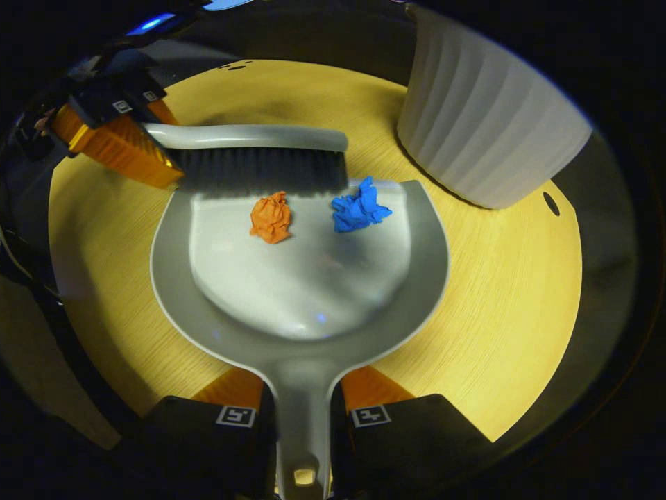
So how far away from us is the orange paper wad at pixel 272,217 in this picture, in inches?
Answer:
It's roughly 6.9 in from the lens.
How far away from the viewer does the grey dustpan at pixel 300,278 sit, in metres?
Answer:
I'd say 0.176 m.
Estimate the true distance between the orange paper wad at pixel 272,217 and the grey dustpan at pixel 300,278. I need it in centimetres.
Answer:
About 6.1 cm apart.
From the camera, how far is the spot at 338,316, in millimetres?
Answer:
166 mm from the camera.
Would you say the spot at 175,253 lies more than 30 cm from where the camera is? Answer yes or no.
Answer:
no
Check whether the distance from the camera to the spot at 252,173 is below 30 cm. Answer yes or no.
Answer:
yes
